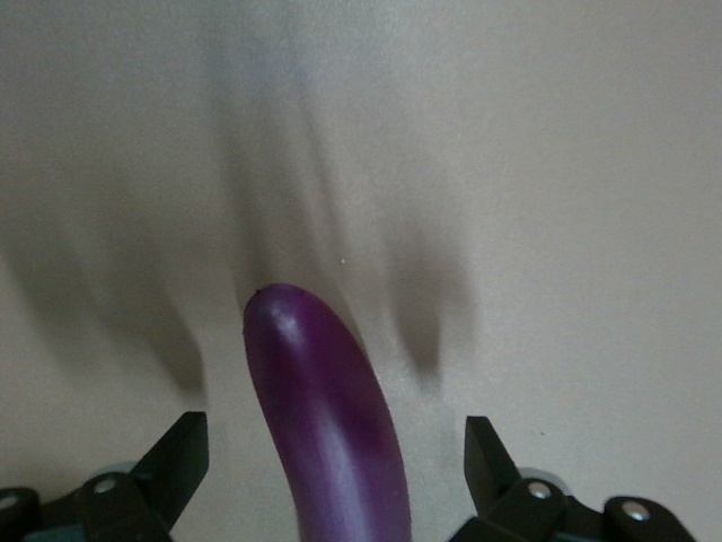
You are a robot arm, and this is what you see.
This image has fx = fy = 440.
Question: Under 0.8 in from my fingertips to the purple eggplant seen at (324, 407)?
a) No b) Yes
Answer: a)

